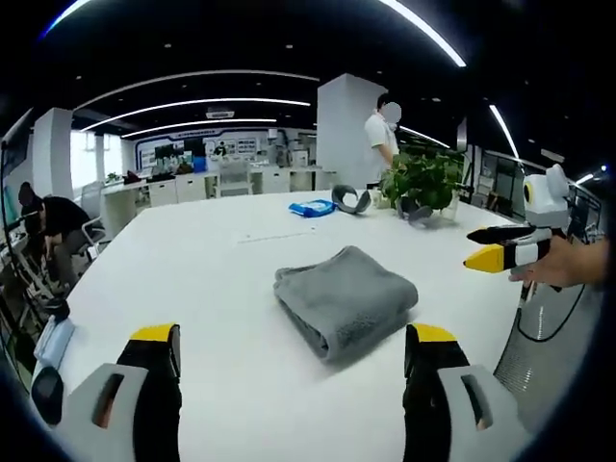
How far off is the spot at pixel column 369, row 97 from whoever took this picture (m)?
3.089 m
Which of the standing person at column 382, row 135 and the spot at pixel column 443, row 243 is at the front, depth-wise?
the spot at pixel column 443, row 243
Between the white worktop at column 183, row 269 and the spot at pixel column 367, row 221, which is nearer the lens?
the white worktop at column 183, row 269
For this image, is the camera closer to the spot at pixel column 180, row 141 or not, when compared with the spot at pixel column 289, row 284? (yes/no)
no
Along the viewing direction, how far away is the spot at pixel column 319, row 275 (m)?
0.320 m
